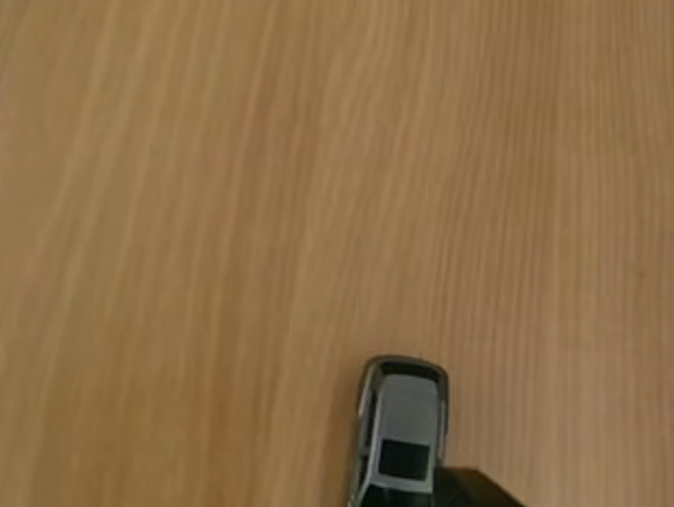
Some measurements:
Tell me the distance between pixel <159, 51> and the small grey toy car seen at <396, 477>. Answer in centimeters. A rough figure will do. Roughly 16 centimeters.
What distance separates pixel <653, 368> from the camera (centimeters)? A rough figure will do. Roughly 28 centimeters.
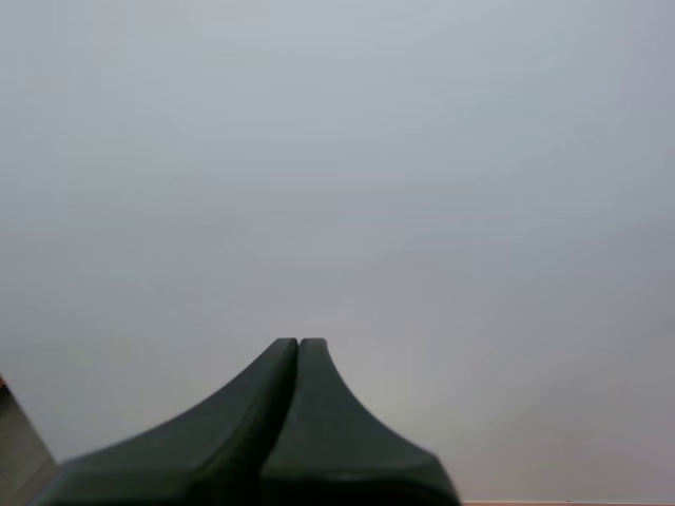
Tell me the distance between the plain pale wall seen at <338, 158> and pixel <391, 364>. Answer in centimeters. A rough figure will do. Roughly 20 centimeters.
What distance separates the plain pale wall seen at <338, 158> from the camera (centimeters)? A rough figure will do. Roughly 31 centimeters.
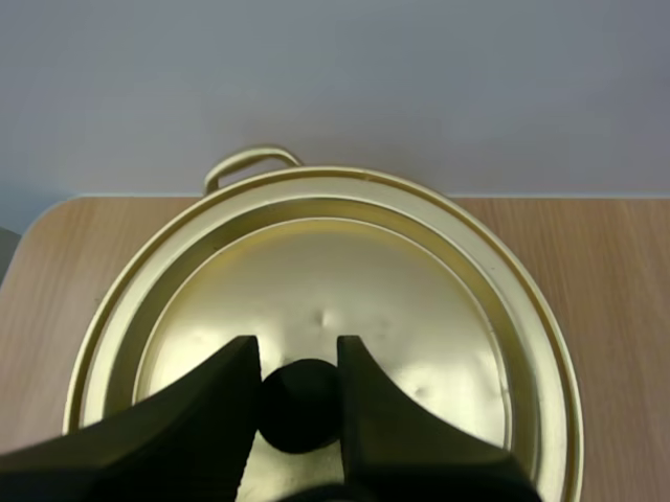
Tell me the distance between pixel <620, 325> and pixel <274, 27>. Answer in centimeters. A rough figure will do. Roughly 24 centimeters.
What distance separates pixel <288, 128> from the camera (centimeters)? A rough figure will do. Roughly 22 centimeters.
